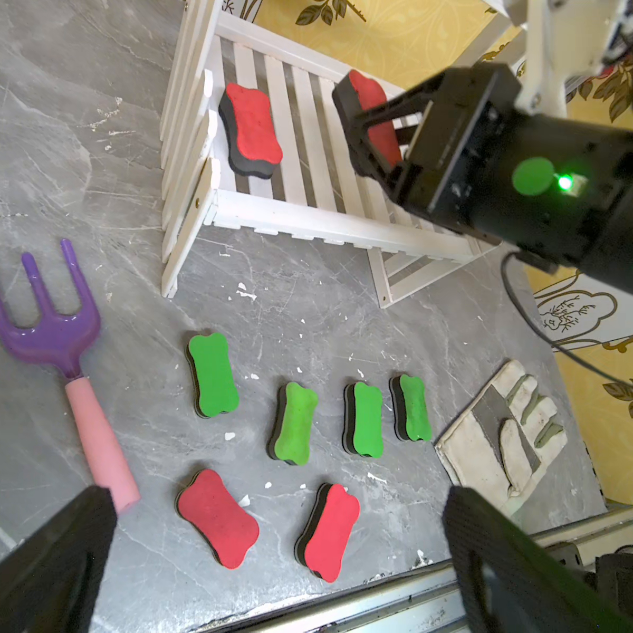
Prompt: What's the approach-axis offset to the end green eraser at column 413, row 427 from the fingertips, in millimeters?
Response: About 244 mm.

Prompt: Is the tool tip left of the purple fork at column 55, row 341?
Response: No.

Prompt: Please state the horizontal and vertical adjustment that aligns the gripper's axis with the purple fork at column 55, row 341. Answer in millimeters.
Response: Left 180 mm and down 67 mm.

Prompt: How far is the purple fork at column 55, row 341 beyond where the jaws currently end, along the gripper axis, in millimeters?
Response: About 185 mm.

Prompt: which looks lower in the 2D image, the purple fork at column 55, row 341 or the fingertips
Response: The fingertips.

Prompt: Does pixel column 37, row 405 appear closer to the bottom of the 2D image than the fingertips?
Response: No.

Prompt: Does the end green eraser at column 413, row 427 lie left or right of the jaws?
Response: Right.

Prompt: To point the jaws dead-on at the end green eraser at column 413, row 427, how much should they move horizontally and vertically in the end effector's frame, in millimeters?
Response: Right 163 mm and down 213 mm.

